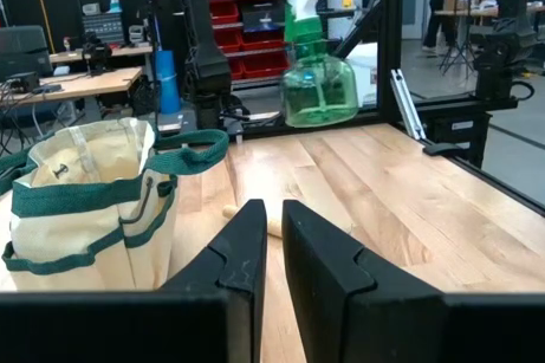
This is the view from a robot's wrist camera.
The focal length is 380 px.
(1) If you read the photo like a line of Hebrew text, does the bag seen at 99,214 come before or after the middle?
Solution: after
(2) After mirroring the image top-to-bottom, on which side of the gripper, left or right, would the bottle seen at 320,97 sit?
Solution: right
(3) Suppose someone pokes the bag seen at 99,214 so it slides left in the picture; does it go toward the centre or away from the centre of the frame?
Solution: away from the centre
